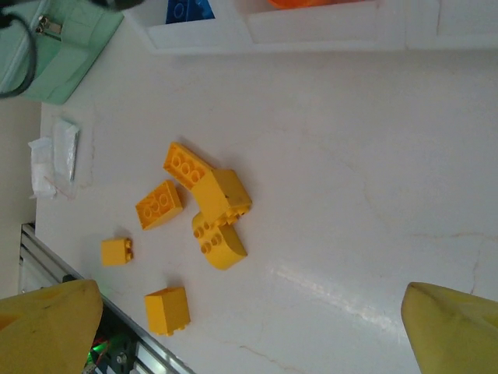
the yellow brick @ x=222, y=198 lateral offset ... 2.4 centimeters left
fingertips to the yellow brick @ x=222, y=198 along approach axis ... 15.6 centimeters
